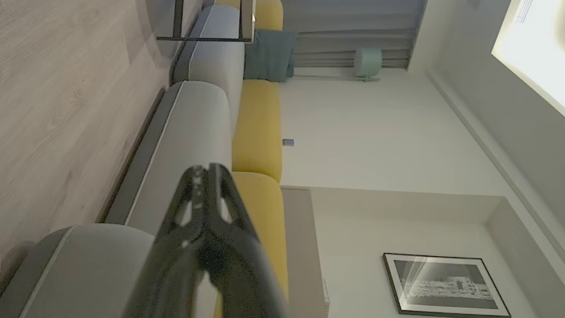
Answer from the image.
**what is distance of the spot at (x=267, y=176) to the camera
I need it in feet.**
7.5

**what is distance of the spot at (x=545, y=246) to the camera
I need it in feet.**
8.8

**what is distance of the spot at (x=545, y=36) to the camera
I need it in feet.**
10.2

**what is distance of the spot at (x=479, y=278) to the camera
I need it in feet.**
9.2

